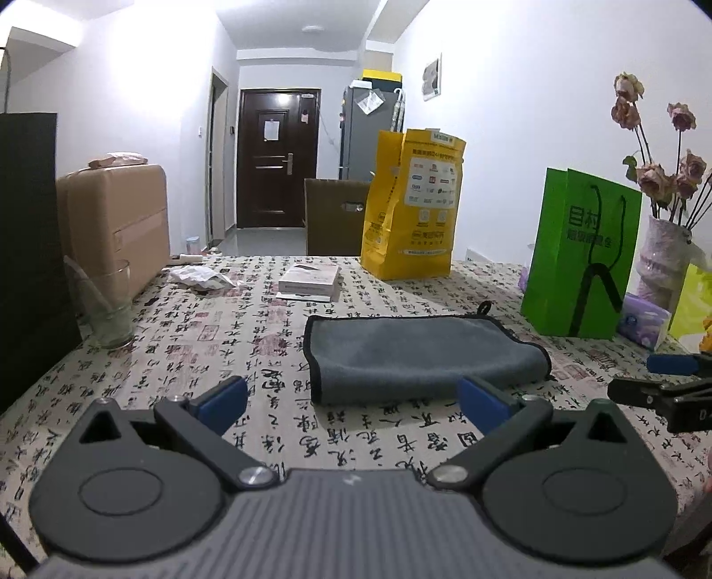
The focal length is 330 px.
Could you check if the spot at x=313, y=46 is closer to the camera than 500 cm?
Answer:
yes
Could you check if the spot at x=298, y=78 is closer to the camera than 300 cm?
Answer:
no
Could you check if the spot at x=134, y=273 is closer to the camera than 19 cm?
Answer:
no
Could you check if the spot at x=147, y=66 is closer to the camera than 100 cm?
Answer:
no
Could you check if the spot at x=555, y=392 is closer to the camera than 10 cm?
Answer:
no
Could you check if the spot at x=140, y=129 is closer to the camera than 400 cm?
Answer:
yes
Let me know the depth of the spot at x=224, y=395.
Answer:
12 cm, roughly.
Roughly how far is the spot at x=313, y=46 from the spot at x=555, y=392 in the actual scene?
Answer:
I'd say 486 cm.
